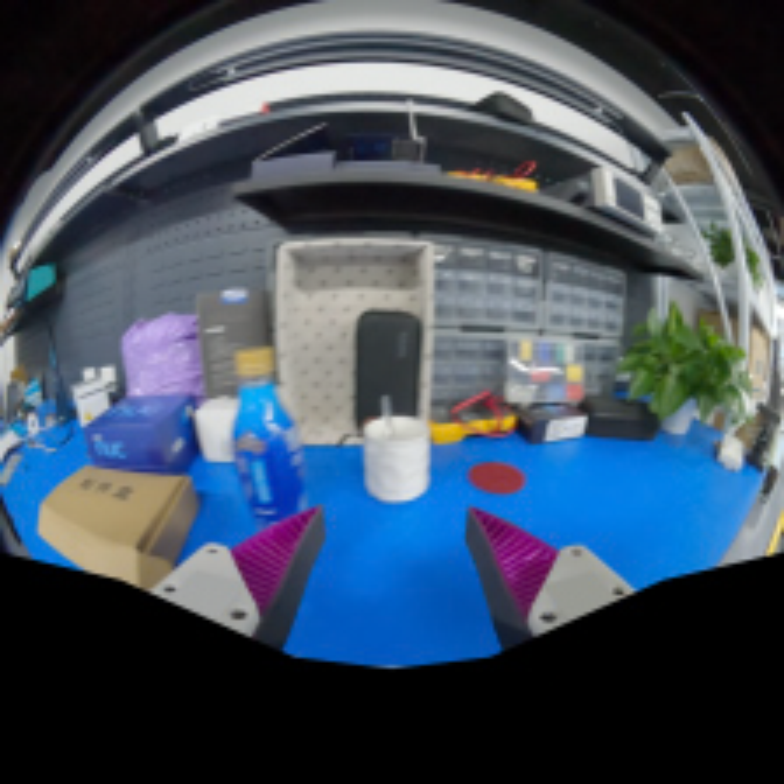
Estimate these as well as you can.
Relative to the camera, what is the 3D location of the red disc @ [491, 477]? Give three values in m along the axes x right, y up, z backward.
Answer:
(0.148, -0.133, -0.435)
If the camera's axes are x right, y up, z backward, what are the coordinates of the white cup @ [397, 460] relative to the camera, in m?
Answer:
(0.004, -0.084, -0.363)
